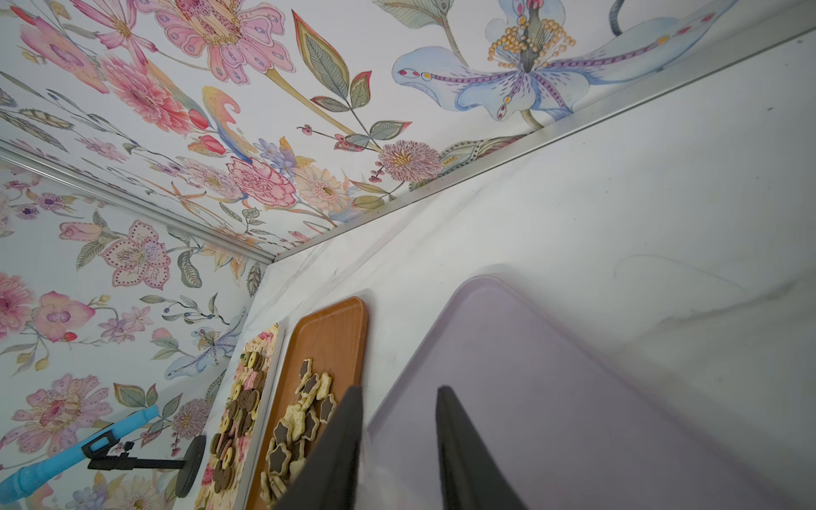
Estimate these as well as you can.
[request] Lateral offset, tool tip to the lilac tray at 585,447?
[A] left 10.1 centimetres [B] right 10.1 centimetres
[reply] B
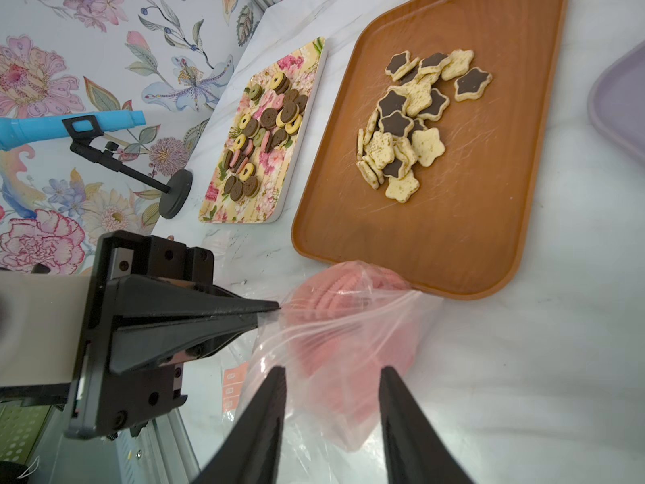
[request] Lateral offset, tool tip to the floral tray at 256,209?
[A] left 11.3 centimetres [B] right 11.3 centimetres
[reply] A
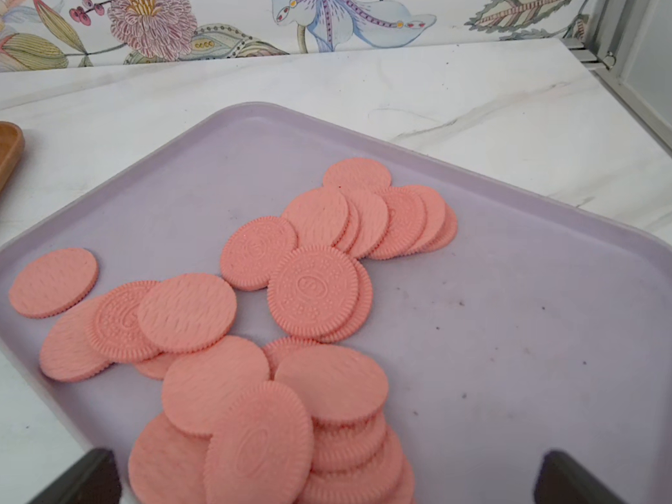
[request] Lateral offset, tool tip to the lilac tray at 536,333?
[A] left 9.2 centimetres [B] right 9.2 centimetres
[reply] B
